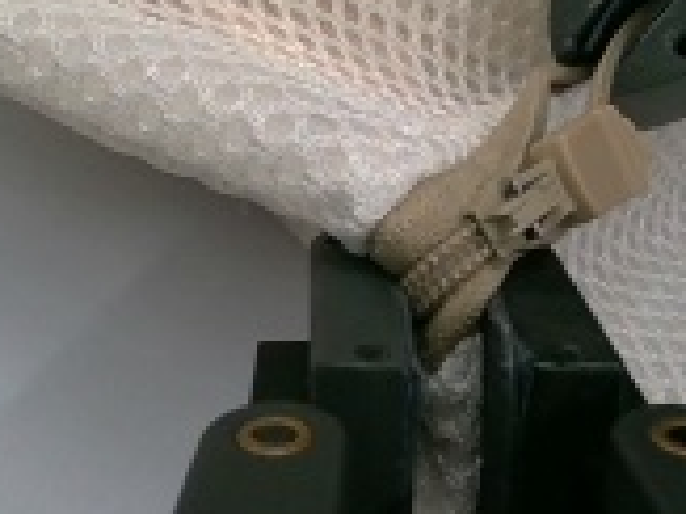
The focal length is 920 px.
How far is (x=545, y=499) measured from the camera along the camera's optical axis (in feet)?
0.250

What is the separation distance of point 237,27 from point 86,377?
5.3 centimetres

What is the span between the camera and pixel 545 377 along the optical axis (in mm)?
75

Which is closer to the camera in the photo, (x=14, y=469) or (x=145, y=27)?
(x=145, y=27)

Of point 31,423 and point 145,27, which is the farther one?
point 31,423

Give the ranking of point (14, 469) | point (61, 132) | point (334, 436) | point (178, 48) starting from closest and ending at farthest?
point (334, 436)
point (178, 48)
point (14, 469)
point (61, 132)

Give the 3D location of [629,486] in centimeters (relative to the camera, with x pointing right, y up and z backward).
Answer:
(2.1, -1.7, -6.6)

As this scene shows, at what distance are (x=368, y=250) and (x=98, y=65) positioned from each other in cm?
3.4

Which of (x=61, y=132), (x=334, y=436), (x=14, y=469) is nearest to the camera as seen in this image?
(x=334, y=436)

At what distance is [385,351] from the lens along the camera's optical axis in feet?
0.260

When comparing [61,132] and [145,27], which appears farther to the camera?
[61,132]

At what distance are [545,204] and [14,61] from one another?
0.184 ft

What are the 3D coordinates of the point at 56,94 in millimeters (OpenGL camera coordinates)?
(-30, 17, -96)

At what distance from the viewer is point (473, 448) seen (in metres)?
0.089

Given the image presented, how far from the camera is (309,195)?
0.093 meters

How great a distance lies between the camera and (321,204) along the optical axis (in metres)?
0.093

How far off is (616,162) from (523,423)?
2.7 centimetres

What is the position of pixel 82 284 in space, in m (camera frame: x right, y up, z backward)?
(-0.039, -0.004, -0.135)

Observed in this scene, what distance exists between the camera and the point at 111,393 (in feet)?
0.421

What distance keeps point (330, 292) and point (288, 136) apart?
1.7cm

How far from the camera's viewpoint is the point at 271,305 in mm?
138

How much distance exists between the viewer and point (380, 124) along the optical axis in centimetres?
9.5
